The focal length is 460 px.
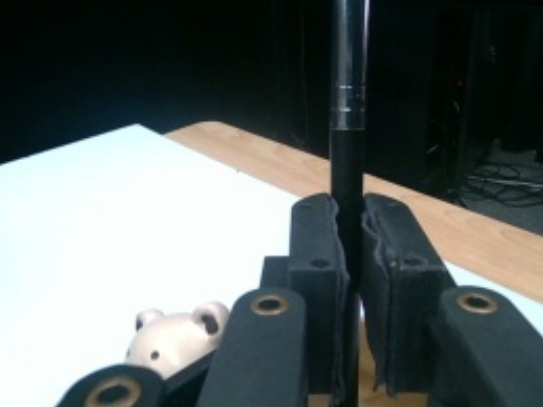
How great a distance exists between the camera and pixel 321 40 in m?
1.389

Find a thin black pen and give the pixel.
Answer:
(346, 78)

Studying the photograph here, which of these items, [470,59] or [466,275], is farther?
[470,59]

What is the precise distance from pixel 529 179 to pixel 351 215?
1903 millimetres

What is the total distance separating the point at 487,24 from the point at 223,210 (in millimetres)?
1188

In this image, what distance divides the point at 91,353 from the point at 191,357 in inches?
7.21

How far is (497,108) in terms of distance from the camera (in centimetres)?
172.4

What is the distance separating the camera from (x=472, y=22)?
49.18 inches

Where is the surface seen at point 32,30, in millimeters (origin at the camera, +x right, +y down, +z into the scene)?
(-436, -317, 868)

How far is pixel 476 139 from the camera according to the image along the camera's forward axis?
159.4 cm

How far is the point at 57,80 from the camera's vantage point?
925 millimetres

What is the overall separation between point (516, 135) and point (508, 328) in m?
2.060

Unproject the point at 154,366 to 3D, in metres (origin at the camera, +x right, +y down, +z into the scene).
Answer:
(-0.022, 0.031, 0.087)

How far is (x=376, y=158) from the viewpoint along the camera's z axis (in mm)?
1604

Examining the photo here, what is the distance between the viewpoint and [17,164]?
48.8 centimetres

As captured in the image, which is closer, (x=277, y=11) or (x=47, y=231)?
(x=47, y=231)

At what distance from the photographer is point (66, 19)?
0.907 meters

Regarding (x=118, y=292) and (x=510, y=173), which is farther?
(x=510, y=173)
